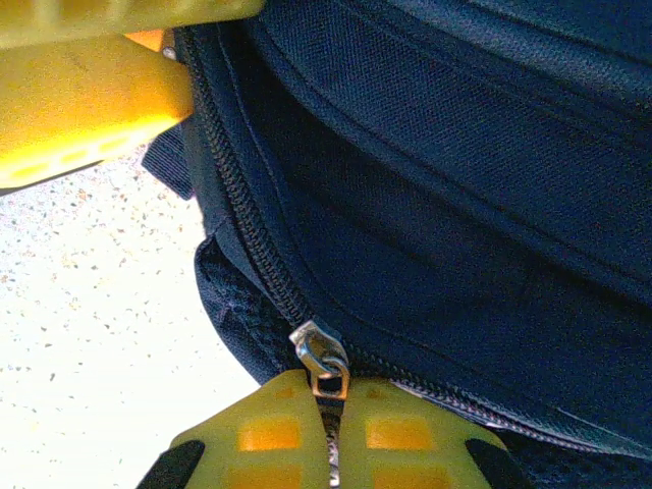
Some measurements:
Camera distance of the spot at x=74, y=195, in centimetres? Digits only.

17.6

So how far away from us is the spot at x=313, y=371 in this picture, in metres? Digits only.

0.085

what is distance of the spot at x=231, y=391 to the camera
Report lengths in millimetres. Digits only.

169

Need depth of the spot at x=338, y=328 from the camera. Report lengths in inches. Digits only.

3.5

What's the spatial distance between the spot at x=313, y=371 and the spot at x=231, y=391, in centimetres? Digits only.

9.8

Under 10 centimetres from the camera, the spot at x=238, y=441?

yep

